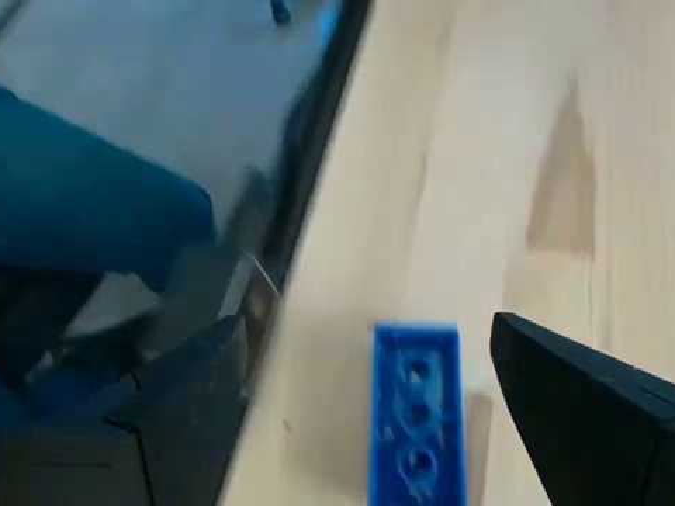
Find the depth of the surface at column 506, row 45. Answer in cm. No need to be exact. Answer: It's roughly 27 cm from the lens.
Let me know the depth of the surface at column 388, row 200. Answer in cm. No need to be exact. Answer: That's 23 cm.
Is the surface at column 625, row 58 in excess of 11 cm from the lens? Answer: Yes
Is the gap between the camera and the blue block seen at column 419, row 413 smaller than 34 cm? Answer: Yes
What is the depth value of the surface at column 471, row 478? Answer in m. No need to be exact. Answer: 0.17 m from the camera.
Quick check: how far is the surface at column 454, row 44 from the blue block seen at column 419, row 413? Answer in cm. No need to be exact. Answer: 22 cm
